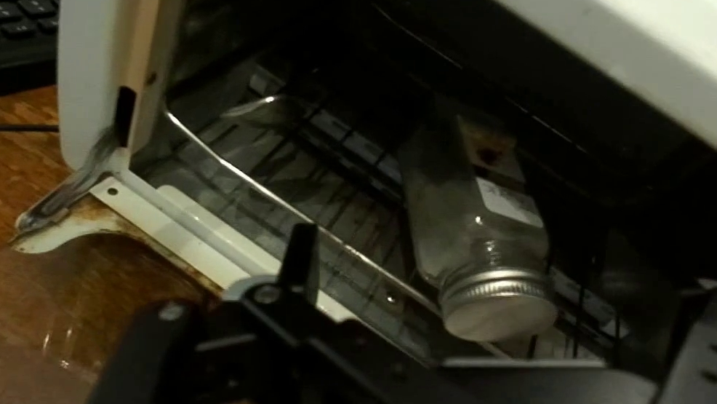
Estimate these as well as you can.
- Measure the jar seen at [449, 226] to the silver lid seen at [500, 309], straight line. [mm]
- 41 mm
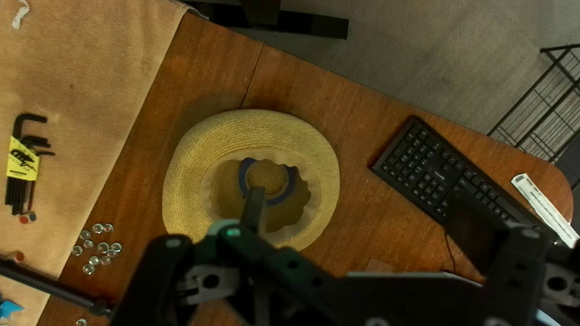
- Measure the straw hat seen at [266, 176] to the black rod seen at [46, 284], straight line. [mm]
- 495 mm
